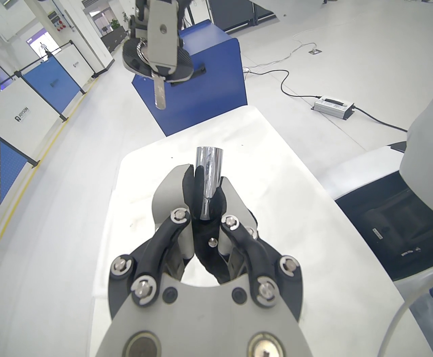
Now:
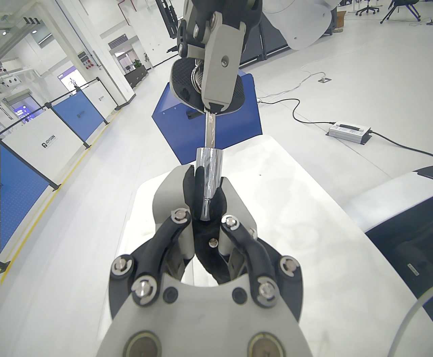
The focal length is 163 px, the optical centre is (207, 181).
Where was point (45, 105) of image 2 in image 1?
[15, 74]
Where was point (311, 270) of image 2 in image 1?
[281, 228]
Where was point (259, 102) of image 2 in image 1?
[247, 72]
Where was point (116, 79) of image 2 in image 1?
[92, 42]
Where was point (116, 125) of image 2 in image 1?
[94, 94]
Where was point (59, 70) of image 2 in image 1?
[28, 33]
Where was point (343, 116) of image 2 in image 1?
[329, 91]
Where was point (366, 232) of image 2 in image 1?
[336, 200]
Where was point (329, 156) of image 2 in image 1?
[313, 130]
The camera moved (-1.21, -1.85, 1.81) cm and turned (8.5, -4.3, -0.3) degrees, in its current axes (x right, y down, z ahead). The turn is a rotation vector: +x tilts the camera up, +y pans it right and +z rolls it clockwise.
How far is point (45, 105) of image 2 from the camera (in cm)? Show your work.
Match in image 1: (15, 74)
Lens distortion: too large to triangulate
Depth ≈ 313.8 cm
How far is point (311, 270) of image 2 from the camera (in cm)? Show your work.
Match in image 1: (281, 228)
Lens distortion: too large to triangulate
Depth ≈ 29.2 cm
